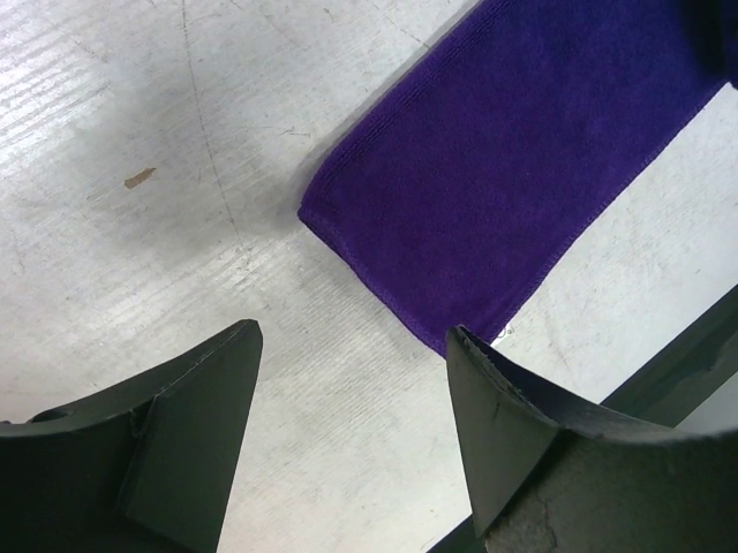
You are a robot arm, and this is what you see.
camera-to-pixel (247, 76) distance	17.1 centimeters
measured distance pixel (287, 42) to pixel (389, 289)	12.1 centimeters
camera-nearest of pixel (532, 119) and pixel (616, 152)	pixel (532, 119)
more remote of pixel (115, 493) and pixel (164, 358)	pixel (164, 358)
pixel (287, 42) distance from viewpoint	17.2 centimeters
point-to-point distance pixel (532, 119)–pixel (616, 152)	7.3 centimeters
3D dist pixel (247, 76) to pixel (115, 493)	15.2 centimeters
